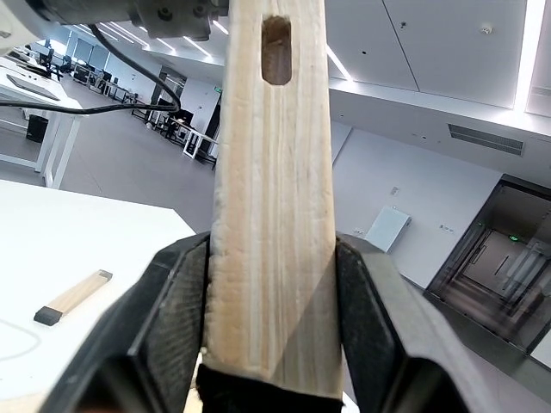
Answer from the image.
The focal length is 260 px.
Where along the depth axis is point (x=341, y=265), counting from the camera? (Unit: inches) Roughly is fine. around 3 in
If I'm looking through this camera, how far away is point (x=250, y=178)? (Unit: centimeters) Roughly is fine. around 9 cm
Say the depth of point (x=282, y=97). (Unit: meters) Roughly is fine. around 0.09 m
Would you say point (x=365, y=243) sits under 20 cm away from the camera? yes
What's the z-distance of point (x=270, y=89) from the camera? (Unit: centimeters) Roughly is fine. around 9 cm
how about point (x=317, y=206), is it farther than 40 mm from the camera yes
